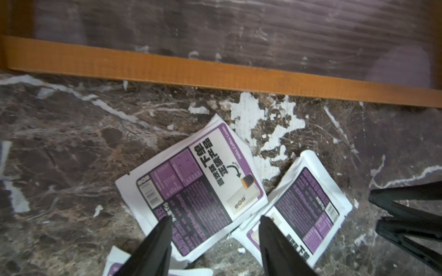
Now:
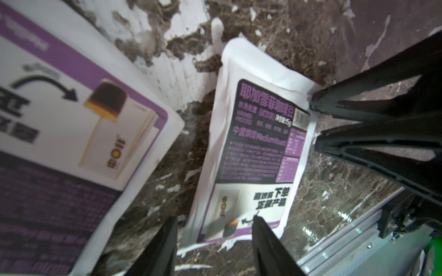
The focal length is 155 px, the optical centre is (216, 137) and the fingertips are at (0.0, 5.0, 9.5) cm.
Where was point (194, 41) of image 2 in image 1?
[272, 152]
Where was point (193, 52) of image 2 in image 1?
[270, 156]
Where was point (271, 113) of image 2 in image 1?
[314, 192]
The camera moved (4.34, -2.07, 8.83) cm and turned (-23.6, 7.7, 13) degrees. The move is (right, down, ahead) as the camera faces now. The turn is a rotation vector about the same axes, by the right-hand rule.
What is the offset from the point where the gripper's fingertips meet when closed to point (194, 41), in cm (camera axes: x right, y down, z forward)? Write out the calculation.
Match in image 1: (272, 152)
Lens distortion: small
Without the rotation = (272, 152) rotated by (23.6, -7.7, -13) degrees = (247, 76)
Disparity in x = 247 − 194 = 53 px
Pixels from centre = 247 − 216 = 31 px
Depth = (focal length × move right − pixels from centre × move ahead) ÷ disparity = (155 × 4.34 − 31 × 8.83) ÷ 53 = (672.7 − 273.73) ÷ 53 = 398.97 ÷ 53 = 7.5 cm
Right of the camera ≈ -1.0 cm
Down from the camera ≈ -4.4 cm
Offset = (right, down, depth) − fingertips = (-1.0, -4.4, 7.5) − (0.0, 5.0, 9.5) = (-1.0, -9.4, -2.0) cm
Between the fingers? no
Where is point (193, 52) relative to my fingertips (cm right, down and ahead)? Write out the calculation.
Match in image 1: (270, 156)
Lens distortion: small
Without the rotation = (270, 156) rotated by (23.6, -7.7, -13) degrees = (245, 81)
Disparity in x = 245 − 193 = 52 px
Pixels from centre = 245 − 216 = 29 px
Depth = (focal length × move right − pixels from centre × move ahead) ÷ disparity = (155 × 4.34 − 29 × 8.83) ÷ 52 = (672.7 − 256.07) ÷ 52 = 416.63 ÷ 52 = 8.0 cm
Right of the camera ≈ -1.2 cm
Down from the camera ≈ -4.1 cm
Offset = (right, down, depth) − fingertips = (-1.2, -4.1, 8.0) − (0.0, 5.0, 9.5) = (-1.2, -9.1, -1.5) cm
Between the fingers? no
